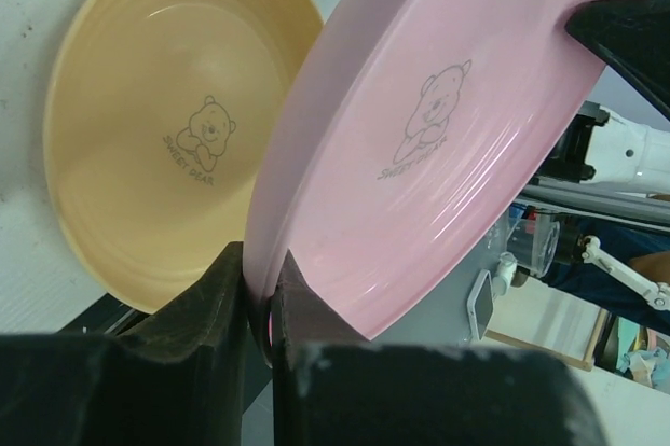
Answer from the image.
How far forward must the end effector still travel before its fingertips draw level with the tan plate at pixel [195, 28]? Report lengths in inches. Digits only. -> 5.5
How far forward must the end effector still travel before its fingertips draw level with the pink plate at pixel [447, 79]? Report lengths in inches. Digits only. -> 2.1
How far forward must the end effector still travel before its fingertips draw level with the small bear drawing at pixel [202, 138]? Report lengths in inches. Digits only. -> 4.4
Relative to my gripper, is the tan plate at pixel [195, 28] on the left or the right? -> left
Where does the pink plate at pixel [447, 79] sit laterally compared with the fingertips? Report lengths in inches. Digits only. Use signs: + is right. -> +2.5
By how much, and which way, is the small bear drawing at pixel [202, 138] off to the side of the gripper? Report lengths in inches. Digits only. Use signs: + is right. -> -1.5
